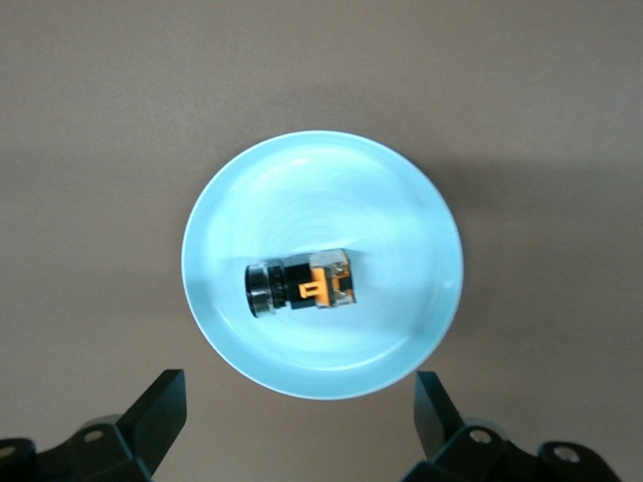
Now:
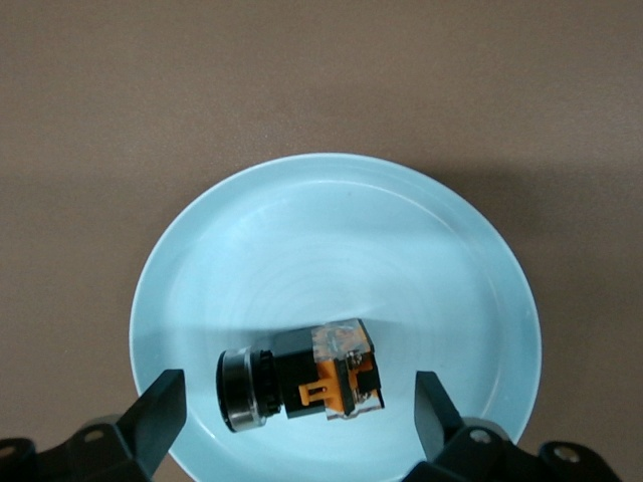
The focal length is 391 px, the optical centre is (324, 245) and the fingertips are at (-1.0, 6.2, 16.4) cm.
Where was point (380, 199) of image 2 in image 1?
[360, 165]
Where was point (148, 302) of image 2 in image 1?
[194, 233]
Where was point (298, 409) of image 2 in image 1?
[299, 300]
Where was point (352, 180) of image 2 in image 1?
[341, 150]
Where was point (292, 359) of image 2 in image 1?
[295, 268]
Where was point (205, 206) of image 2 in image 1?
[237, 165]
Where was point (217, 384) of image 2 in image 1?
[245, 284]
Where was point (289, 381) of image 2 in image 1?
[292, 282]
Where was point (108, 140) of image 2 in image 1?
[166, 114]
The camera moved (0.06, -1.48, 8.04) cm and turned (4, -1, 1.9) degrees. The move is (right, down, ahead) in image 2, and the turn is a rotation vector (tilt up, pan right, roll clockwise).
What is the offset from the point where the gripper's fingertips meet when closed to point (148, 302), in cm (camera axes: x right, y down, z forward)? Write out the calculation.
Match in image 1: (194, 233)
Lens distortion: small
Corrected for the turn = (194, 233) rotated by (-4, 1, -1.9) degrees = (202, 264)
Parallax in x = 202 - 148 = 54 px
Pixels from centre = 202 - 324 = -122 px
Depth = (focal length * move right - pixels from centre * move ahead) / parallax = (391 * 0.06 - (-122) * 8.04) / 54 = (23.46 - (-980.88)) / 54 = 1004.34 / 54 = 18.6 cm
Right of the camera = (x - centre x) * depth / focal length = (148 - 324) * 18.6 / 391 = -8.4 cm
Down from the camera = (y - centre y) * depth / focal length = (302 - 245) * 18.6 / 391 = 2.7 cm
From the fingertips = (right, down, depth) - fingertips = (-8.4, 2.7, 18.6) - (-1.0, 6.2, 16.4) = (-7.4, -3.5, 2.2) cm
Would closing now pinch that exact spot? no
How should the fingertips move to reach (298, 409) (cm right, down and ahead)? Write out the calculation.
Match in image 1: (299, 300)
Lens distortion: small
Corrected for the turn = (299, 300) rotated by (-4, 1, -1.9) degrees = (308, 329)
Parallax in y = 329 - 409 = -80 px
Pixels from centre = 329 - 245 = 84 px
Depth = (focal length * move down - pixels from centre * move ahead) / parallax = (391 * (-1.48) - 84 * 8.04) / (-80) = (-578.68 - 675.36) / (-80) = -1254.04 / (-80) = 15.7 cm
Right of the camera = (x - centre x) * depth / focal length = (298 - 324) * 15.7 / 391 = -1.0 cm
Down from the camera = (y - centre y) * depth / focal length = (409 - 245) * 15.7 / 391 = 6.6 cm
From the fingertips = (right, down, depth) - fingertips = (-1.0, 6.6, 15.7) - (-1.0, 6.2, 16.4) = (0.0, 0.4, -0.7) cm
Would closing now pinch that exact spot? yes
